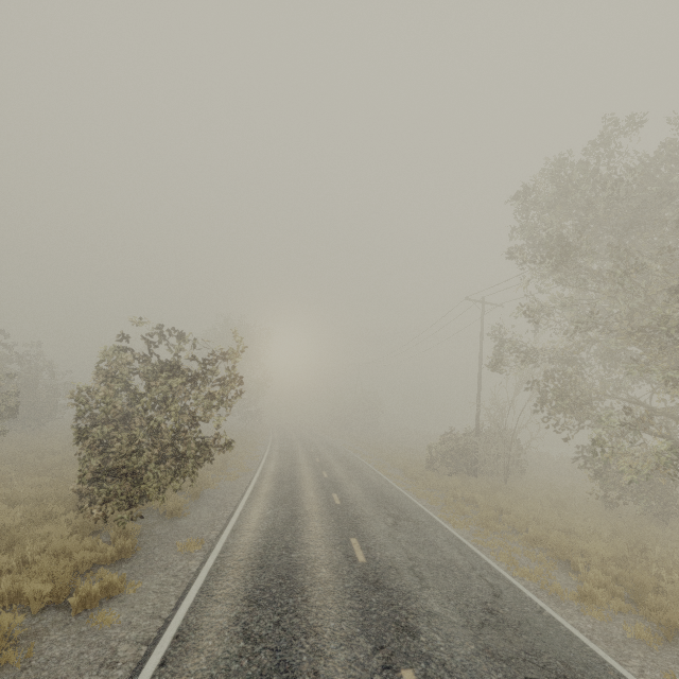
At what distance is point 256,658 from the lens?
500 centimetres

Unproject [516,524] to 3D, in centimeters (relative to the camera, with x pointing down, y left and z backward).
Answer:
(681, -650, -1249)

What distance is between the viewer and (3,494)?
10.9 meters

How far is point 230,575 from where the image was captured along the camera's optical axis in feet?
24.2

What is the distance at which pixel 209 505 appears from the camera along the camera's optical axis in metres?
12.7

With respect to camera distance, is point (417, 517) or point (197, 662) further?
point (417, 517)

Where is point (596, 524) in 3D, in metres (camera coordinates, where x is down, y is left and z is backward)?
(7.74, -10.76, -14.20)

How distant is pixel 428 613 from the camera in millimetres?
6371

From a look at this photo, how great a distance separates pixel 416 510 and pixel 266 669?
9.73 metres

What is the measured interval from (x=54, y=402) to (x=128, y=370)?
2507cm

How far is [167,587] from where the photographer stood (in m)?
7.07

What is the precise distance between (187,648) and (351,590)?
318 cm

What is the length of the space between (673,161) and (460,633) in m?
14.7

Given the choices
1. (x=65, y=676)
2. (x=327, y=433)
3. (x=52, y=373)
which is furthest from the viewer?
(x=327, y=433)

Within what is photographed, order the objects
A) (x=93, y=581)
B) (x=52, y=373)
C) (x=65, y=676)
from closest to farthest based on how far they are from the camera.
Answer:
(x=65, y=676), (x=93, y=581), (x=52, y=373)

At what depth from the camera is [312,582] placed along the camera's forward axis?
23.5 ft

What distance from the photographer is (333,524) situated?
10812 mm

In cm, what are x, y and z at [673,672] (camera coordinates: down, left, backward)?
(540, -542, -551)

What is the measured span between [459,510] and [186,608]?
11391 mm

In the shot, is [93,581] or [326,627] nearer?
[326,627]

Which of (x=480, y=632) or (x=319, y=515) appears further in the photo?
(x=319, y=515)

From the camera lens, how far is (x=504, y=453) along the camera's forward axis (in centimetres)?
2020
